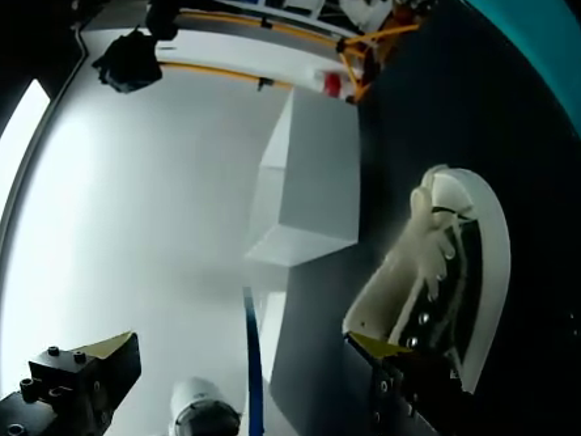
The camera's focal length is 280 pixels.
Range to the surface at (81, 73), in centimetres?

162.8 centimetres

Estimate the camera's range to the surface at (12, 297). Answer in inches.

41.2 inches

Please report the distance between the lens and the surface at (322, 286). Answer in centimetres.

54.9 centimetres

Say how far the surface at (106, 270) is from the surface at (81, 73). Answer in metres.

1.746 metres

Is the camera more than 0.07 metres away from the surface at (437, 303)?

yes

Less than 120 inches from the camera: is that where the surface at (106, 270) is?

yes

